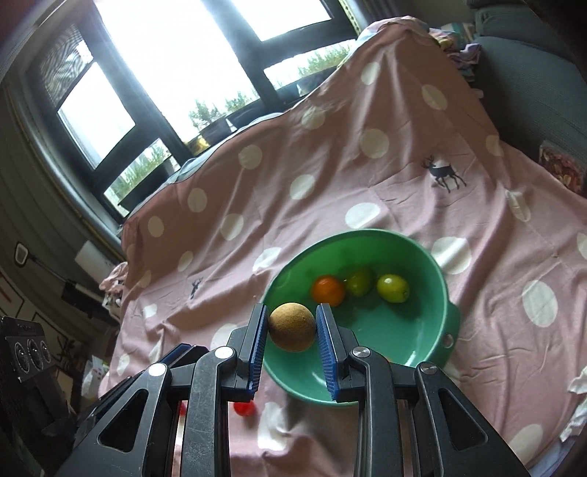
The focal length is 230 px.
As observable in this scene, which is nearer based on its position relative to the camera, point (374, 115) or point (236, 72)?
point (374, 115)

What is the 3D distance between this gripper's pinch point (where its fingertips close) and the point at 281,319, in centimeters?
1.5

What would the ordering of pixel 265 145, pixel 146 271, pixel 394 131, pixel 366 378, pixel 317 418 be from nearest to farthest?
pixel 366 378 < pixel 317 418 < pixel 394 131 < pixel 265 145 < pixel 146 271

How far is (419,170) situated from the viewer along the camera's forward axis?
39.3cm

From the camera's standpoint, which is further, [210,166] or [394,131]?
[210,166]

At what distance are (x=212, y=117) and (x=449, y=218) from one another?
1290 mm

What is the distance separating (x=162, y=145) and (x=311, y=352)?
134.0cm

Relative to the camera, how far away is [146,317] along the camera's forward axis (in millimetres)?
498

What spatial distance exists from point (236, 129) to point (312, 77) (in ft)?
1.813

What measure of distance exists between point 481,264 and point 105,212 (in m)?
1.763

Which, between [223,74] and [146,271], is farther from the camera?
[223,74]

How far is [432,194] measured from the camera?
34.6 cm

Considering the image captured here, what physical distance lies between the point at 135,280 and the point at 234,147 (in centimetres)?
56.1

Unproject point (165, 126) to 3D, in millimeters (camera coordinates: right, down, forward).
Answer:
(-686, -679, 945)

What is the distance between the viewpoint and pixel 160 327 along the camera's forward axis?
1.352 ft

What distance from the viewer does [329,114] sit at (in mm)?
489

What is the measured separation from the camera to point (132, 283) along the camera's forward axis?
65.3cm

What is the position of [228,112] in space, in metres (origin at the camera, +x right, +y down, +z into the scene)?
(-0.371, -0.804, 1.094)

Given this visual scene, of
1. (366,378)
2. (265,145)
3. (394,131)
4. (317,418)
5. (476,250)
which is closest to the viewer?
(366,378)

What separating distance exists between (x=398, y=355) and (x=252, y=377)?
209 mm

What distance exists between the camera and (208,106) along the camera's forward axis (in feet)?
3.414

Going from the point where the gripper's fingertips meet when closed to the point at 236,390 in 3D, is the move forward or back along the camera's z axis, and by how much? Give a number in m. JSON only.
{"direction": "back", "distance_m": 0.063}

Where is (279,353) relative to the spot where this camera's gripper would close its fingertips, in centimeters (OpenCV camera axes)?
(-1.6, 8.0, 11.2)

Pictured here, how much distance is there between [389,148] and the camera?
1.398ft

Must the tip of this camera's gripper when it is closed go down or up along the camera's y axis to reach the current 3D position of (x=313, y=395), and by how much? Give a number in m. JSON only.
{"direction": "down", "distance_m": 0.095}

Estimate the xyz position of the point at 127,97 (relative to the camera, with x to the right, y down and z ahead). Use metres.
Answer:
(-0.875, -0.817, 0.738)

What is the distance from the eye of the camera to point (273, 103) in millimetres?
1018
